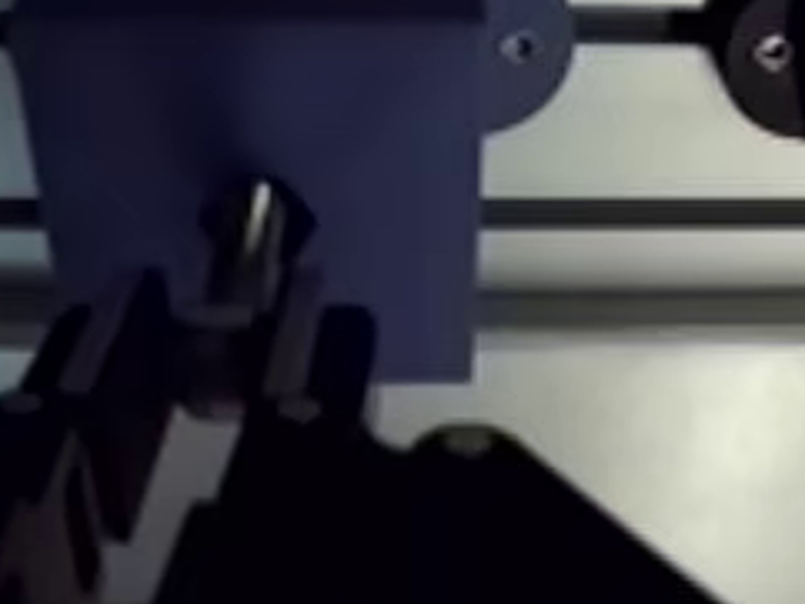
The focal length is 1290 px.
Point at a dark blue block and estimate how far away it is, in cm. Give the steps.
Position in the image: (248, 31)
Endpoints: (28, 120), (479, 120)
Span in pixels = 479 - 28 = 451 px
True span ≈ 7.3 cm
Distance = focal length · true span / span in pixels = 1290 · 7.3 / 451 = 20.9 cm
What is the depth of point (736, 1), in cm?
26.2
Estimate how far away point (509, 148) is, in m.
0.29
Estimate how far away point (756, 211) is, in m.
0.31
